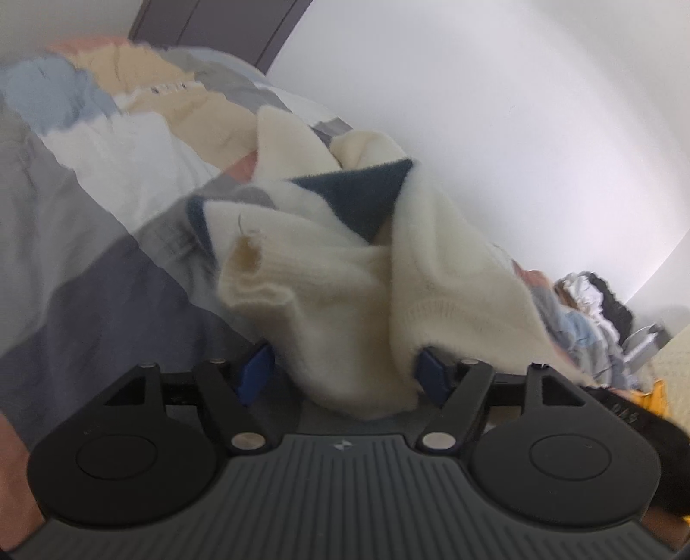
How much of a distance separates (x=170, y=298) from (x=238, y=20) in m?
1.391

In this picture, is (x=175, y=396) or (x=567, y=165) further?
(x=567, y=165)

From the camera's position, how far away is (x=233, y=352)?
0.194 metres

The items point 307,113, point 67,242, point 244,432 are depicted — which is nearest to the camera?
point 244,432

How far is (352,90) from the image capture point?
1095mm

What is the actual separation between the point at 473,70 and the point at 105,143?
117.9cm

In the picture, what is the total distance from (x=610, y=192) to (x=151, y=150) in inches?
60.85

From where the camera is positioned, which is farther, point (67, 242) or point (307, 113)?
point (307, 113)

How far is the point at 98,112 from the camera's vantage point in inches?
10.21

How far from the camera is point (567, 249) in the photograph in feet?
3.916

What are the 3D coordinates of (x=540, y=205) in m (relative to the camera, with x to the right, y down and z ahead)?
(0.805, -0.275, 1.139)

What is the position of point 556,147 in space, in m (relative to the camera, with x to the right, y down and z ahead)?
(0.834, -0.490, 1.005)

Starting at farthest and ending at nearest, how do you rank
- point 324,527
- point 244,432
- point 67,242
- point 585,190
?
1. point 585,190
2. point 67,242
3. point 244,432
4. point 324,527

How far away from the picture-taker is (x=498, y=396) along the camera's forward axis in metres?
0.091

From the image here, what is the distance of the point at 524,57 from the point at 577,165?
18.85 inches

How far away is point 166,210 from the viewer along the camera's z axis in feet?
0.765

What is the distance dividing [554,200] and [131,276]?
1.401 meters

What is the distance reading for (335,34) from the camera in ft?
3.246

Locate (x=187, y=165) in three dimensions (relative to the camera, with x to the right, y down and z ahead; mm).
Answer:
(-155, -105, 279)

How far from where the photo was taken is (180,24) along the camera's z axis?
102.7 centimetres

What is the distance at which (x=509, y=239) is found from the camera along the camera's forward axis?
1246 millimetres

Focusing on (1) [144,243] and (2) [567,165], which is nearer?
(1) [144,243]

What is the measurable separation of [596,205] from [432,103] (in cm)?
83.2
